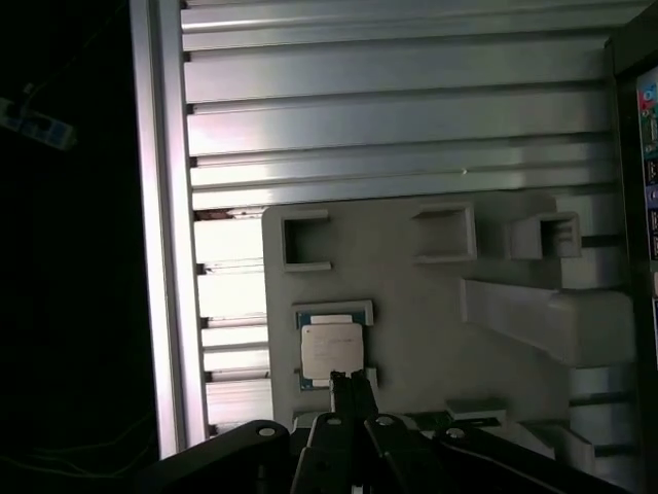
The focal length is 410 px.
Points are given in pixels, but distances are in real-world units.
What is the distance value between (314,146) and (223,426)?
21.8cm

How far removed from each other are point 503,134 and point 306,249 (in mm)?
170

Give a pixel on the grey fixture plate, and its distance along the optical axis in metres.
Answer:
(412,309), 0.295 metres

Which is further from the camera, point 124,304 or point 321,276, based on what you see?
point 124,304

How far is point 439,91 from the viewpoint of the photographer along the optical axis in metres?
0.30

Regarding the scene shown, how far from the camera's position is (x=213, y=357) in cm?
30.0

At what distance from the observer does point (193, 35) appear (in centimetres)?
30.2

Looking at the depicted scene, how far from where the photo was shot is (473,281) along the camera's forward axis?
0.28 meters

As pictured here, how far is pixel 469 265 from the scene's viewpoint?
0.972 feet

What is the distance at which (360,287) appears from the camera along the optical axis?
0.29 m

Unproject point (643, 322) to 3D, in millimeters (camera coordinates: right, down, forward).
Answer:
(227, 49, 289)

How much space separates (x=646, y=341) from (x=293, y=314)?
9.94 inches

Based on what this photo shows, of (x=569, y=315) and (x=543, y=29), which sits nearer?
(x=569, y=315)

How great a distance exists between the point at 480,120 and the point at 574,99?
74 millimetres

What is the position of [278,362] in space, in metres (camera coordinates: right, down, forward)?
(-0.035, 0.077, 0.292)

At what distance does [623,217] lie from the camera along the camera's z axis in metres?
0.29

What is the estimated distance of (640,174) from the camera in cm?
28.6

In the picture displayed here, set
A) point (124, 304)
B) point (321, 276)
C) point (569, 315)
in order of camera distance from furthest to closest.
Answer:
point (124, 304)
point (321, 276)
point (569, 315)
